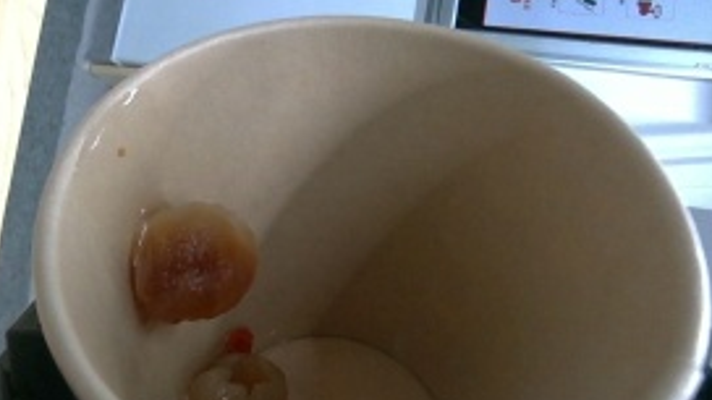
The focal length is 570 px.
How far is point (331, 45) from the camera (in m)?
0.101
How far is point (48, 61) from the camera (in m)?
1.420
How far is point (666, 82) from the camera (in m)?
1.367
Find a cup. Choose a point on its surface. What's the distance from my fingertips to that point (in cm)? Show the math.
Where the fingertips would meet: at (326, 270), depth ≈ 11.2 cm
Cup: at (472, 309), depth ≈ 12.7 cm
Forward = object depth - fingertip depth = 12.7 - 11.2 = 1.5 cm
Right of the fingertips ≈ 3.4 cm
Down from the fingertips ≈ 1.0 cm
Distance = √(forward² + right² + down²) = √(1.5² + 3.4² + 1.0²) = 3.8 cm
